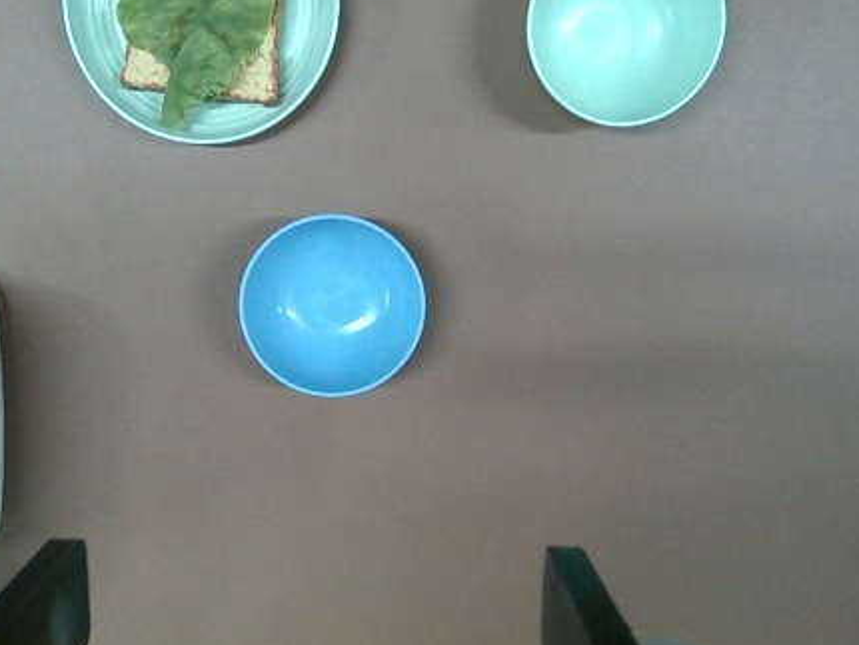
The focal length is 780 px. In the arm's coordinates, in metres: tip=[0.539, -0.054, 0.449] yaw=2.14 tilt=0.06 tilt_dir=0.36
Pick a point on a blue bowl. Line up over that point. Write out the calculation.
Blue bowl: pixel (330, 288)
Going straight down, the gripper lands at: (360, 293)
Gap right in the picture ≈ -0.023 m
Gap up in the picture ≈ 0.004 m
Picture right, in the arm's axes = (cos(yaw), sin(yaw)) = (cos(2.14), sin(2.14)) = (-0.539, 0.842)
Picture up, in the arm's axes = (-sin(yaw), cos(yaw)) = (-0.842, -0.539)
Move = gap right × picture right + gap up × picture up = -0.023 × (-0.539, 0.842) + 0.004 × (-0.842, -0.539) = (0.009, -0.022) m
Goal = tip + move = (0.539, -0.054) + (0.009, -0.022) = (0.548, -0.076) m
Distance to move = √(0.009² + (-0.022)²) = 0.024 m
Already lined up (within 0.02 m)? 0.024 ≥ 0.02, so no
